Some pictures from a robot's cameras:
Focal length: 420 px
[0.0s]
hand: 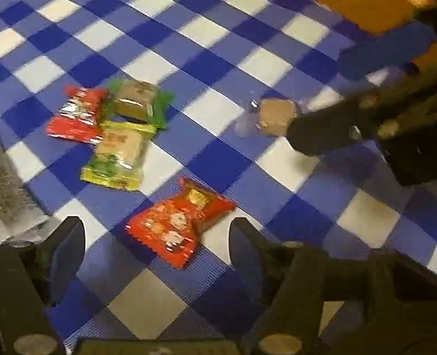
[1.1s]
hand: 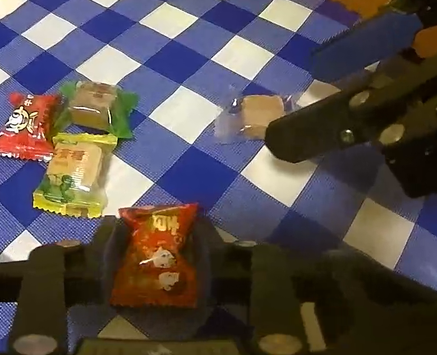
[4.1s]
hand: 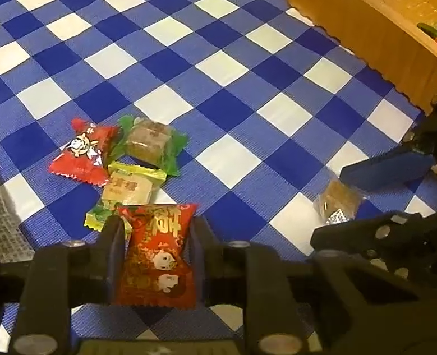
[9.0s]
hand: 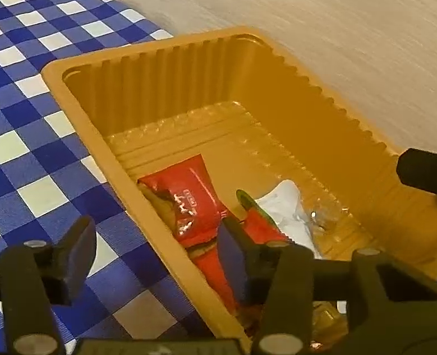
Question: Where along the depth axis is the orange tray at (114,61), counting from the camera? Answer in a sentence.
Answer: The depth at the orange tray at (114,61) is 12 inches.

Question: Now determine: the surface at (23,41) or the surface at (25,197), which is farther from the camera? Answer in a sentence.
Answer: Seen from the camera, of the surface at (23,41) and the surface at (25,197) the further one is the surface at (23,41).

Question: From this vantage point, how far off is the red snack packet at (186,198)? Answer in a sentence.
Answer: Judging by eye, the red snack packet at (186,198) is 11 inches from the camera.

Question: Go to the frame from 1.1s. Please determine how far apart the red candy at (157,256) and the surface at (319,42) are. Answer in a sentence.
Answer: The segment joining the red candy at (157,256) and the surface at (319,42) has a length of 7 inches.

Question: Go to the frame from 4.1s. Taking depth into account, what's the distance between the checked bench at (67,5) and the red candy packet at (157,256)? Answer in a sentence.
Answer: A straight line from the checked bench at (67,5) to the red candy packet at (157,256) would be 10 inches long.

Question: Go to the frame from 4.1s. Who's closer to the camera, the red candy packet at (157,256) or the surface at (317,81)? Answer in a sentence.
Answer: Of the red candy packet at (157,256) and the surface at (317,81), the camera is closer to the red candy packet at (157,256).

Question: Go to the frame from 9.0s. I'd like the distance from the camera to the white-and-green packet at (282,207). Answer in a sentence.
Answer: The depth at the white-and-green packet at (282,207) is 12 inches.

